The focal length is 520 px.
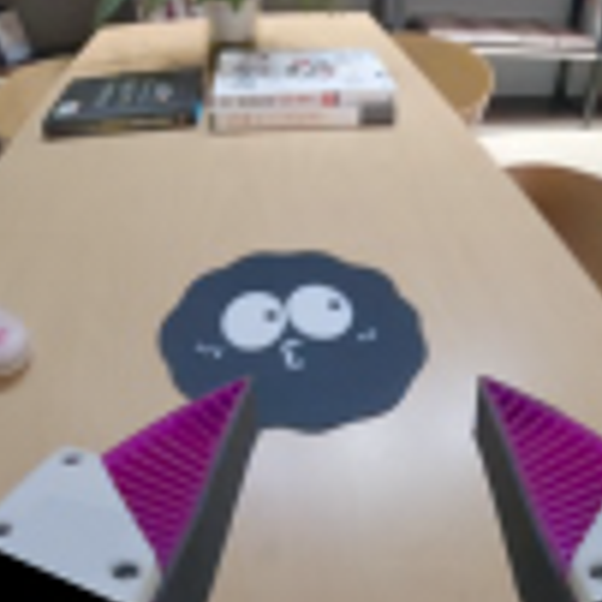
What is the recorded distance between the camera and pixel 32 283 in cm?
48.2

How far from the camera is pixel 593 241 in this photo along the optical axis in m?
0.666

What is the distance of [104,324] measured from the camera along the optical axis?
44.9 cm

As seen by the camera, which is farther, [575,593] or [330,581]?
[330,581]

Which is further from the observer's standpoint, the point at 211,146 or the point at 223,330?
the point at 211,146

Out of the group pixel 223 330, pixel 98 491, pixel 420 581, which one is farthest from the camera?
pixel 223 330

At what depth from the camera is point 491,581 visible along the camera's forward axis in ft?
0.933

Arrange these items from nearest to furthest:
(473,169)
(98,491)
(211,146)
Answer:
1. (98,491)
2. (473,169)
3. (211,146)

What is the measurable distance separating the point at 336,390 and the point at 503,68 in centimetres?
263.1

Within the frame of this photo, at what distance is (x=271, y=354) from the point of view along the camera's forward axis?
0.425 meters

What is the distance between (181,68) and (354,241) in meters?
0.592

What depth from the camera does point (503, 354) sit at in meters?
0.420

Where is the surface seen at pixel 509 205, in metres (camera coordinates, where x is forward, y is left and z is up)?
(0.575, -0.246, 0.106)

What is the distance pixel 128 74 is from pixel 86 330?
561 mm

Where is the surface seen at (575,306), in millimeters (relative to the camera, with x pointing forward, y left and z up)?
(453, -259, -16)

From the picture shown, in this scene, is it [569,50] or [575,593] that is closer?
[575,593]

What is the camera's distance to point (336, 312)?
457 mm

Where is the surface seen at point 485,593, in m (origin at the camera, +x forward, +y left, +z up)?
(0.279, -0.107, -0.195)

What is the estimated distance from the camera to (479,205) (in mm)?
575

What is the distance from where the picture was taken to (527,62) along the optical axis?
2422 mm

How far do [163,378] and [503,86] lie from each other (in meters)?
2.712

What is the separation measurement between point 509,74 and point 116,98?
2.413m

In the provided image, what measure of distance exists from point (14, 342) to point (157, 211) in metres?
0.242
